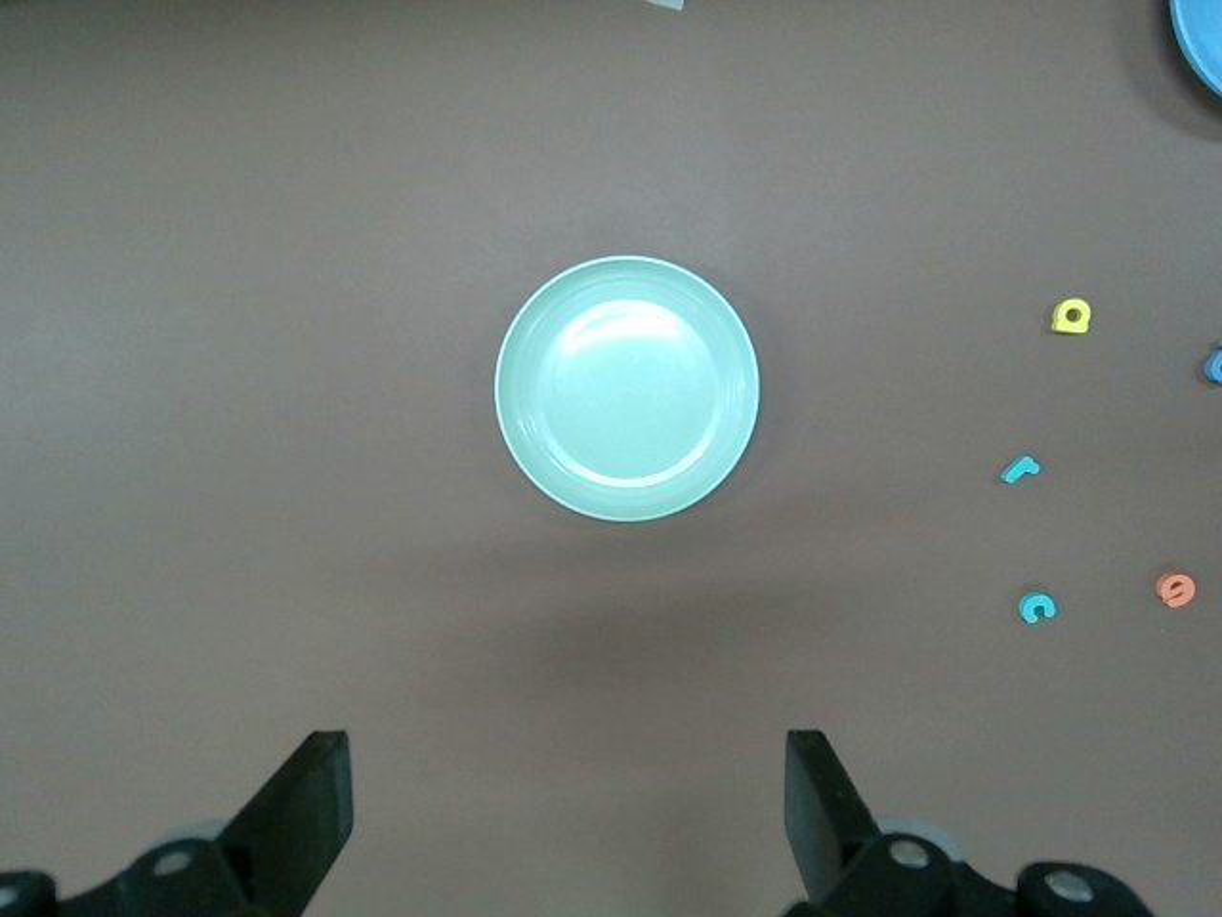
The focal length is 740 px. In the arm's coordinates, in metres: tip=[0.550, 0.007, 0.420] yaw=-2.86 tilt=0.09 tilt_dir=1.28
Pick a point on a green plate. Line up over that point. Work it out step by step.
Green plate: at (629, 388)
Spot straight below the gripper: (630, 458)
Gap right in the image: about 0.000 m
Gap up in the image: about 0.054 m
Image right, in the arm's axes = (cos(yaw), sin(yaw)) = (cos(-2.86), sin(-2.86)) = (-0.961, -0.278)
Image up, in the arm's axes = (-sin(yaw), cos(yaw)) = (0.278, -0.961)
Move = gap right * image right + gap up * image up = 0.000 * (-0.961, -0.278) + 0.054 * (0.278, -0.961) = (0.015, -0.052) m
Target = tip + move = (0.550, 0.007) + (0.015, -0.052) = (0.565, -0.045) m
Distance to move = sqrt(0.015^2 + (-0.052)^2) = 0.054 m
Lined up already (within 0.02 m)? 0.054 >= 0.02, so no
